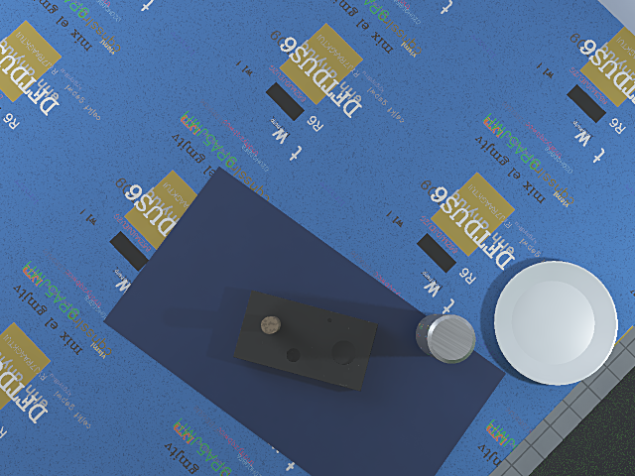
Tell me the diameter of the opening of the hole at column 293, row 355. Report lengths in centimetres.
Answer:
About 1.7 cm
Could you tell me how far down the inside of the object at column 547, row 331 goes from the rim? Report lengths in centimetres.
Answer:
About 1.3 cm
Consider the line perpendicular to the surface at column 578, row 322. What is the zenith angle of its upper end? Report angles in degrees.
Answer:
About 0°
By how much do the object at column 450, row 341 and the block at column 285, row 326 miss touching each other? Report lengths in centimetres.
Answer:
About 4.8 cm
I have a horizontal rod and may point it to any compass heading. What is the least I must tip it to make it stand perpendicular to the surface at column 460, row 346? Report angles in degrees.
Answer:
About 90°
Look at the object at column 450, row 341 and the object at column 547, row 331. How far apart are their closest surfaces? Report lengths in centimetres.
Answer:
About 4.4 cm
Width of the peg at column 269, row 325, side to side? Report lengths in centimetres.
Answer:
About 2.0 cm
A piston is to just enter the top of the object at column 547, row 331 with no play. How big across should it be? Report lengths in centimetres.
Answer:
About 14.9 cm
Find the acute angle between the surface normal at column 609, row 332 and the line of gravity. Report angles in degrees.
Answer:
About 31°
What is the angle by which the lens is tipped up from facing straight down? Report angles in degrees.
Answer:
About 5°
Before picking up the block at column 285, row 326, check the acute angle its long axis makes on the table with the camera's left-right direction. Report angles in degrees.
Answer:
About 15°
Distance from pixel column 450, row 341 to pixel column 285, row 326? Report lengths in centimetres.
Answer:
About 21.9 cm
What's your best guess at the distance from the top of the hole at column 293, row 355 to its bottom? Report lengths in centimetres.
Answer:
About 0.6 cm
